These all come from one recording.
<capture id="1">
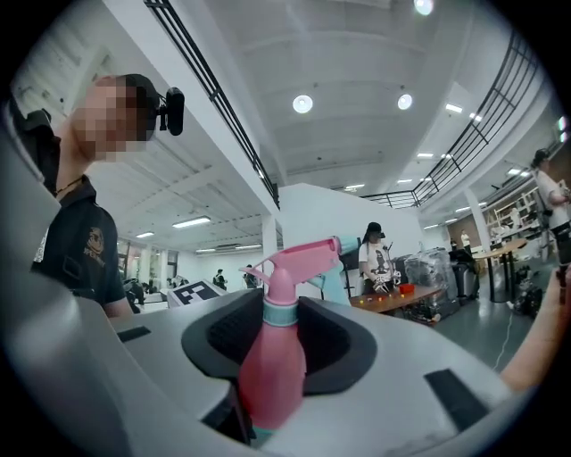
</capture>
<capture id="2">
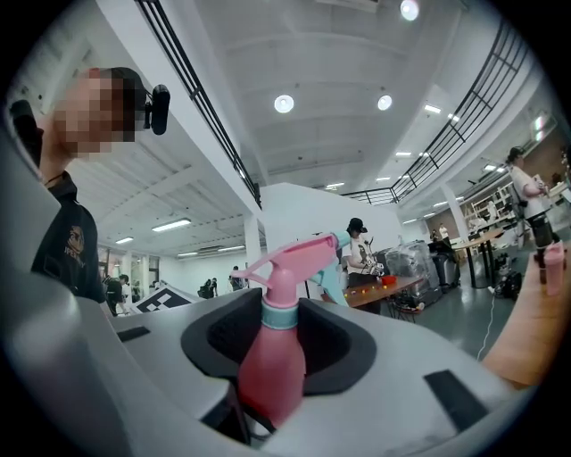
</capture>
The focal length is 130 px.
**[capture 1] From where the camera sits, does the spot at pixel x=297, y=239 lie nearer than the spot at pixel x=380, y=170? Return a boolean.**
True

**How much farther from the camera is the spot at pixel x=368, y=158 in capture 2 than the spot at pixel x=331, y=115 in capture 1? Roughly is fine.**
159 centimetres.

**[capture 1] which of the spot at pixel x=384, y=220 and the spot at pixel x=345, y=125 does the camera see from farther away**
The spot at pixel x=345, y=125.

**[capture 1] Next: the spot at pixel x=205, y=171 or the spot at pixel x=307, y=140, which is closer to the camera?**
The spot at pixel x=205, y=171.

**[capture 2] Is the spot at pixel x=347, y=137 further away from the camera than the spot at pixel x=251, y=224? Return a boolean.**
True

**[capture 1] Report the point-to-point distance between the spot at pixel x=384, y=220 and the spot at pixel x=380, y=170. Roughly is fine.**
355 centimetres.

